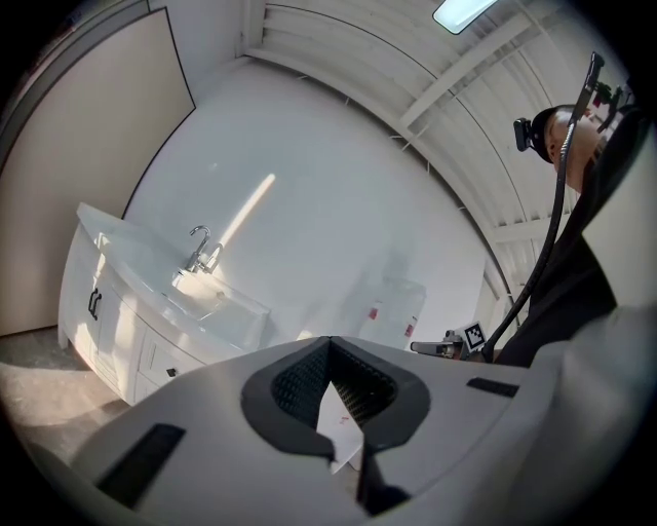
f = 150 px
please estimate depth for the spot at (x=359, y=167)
roughly 117.7cm
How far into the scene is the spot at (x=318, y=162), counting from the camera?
roughly 106.6cm
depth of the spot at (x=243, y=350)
roughly 40.5cm
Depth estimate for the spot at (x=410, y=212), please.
roughly 131.4cm
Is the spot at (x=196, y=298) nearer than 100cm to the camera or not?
yep
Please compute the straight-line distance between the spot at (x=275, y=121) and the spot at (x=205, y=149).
roughly 59.0cm
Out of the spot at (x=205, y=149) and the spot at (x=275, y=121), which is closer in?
the spot at (x=205, y=149)
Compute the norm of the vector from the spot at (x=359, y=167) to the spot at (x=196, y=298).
roughly 144.4cm
